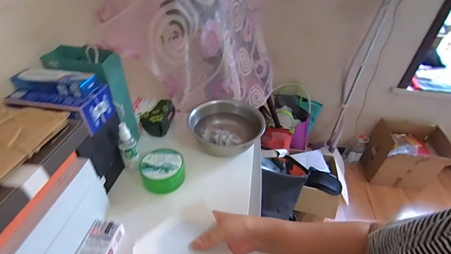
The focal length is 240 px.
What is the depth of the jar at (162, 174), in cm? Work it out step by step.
Endpoints: (139, 171), (185, 171)
Physical size: about 10.7 cm
Size in the image = 185 - 139 = 46 px
Depth = focal length * physical size / size in the image = 240 * 10.7 / 46 = 55.8 cm
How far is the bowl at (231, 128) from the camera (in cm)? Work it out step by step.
Endpoints: (187, 126), (266, 126)
Physical size: about 22.1 cm
Size in the image = 266 - 187 = 79 px
Depth = focal length * physical size / size in the image = 240 * 22.1 / 79 = 67.1 cm
